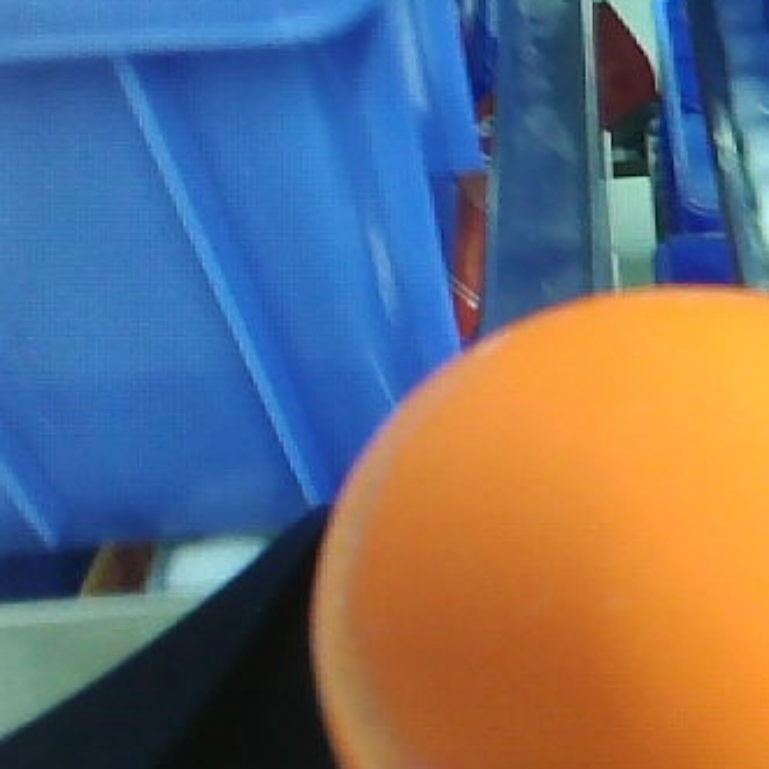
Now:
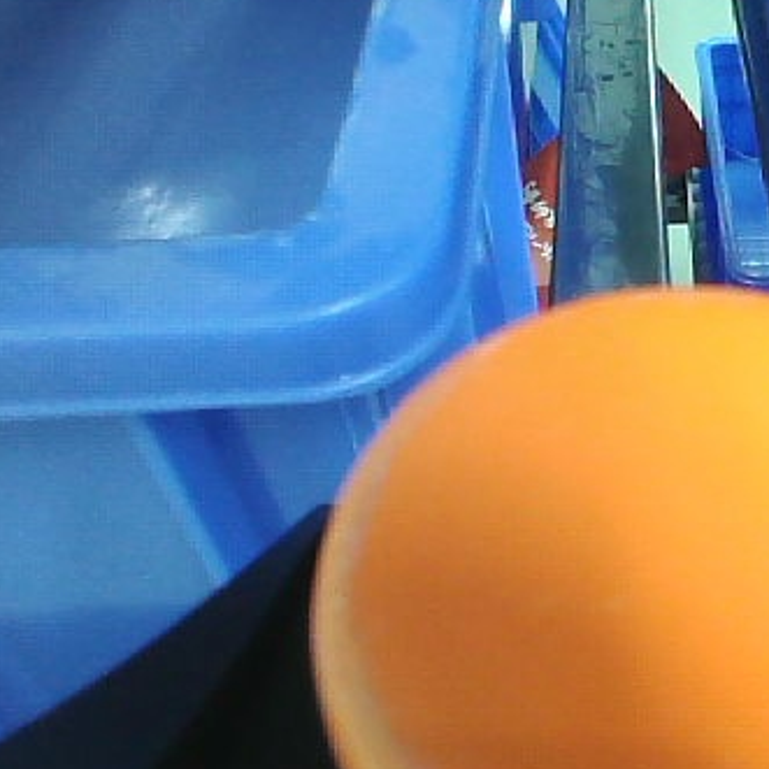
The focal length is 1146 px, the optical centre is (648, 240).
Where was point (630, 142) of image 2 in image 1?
[564, 20]
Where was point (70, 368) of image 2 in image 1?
[71, 4]
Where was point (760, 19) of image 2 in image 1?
out of view
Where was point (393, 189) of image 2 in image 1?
out of view
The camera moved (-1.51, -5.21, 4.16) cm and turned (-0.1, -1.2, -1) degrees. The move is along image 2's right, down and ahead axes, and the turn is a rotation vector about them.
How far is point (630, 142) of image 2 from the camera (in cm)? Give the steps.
In image 1: (564, 20)
Lens distortion: small
Corrected for the turn = (564, 20) rotated by (0.1, 1.2, 1) degrees = (592, 17)
Disparity in y = 17 - 142 = -125 px
Pixels from centre = 17 - 240 = -223 px
Depth = (focal length * move down - pixels from centre * move ahead) / disparity = (1146 * (-5.21) - (-223) * 4.16) / (-125) = (-5970.66 - (-927.68)) / (-125) = -5042.98 / (-125) = 40.3 cm
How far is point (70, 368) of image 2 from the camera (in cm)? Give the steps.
In image 1: (71, 4)
Lens distortion: too large to triangulate
Estimated depth: about 13.5 cm
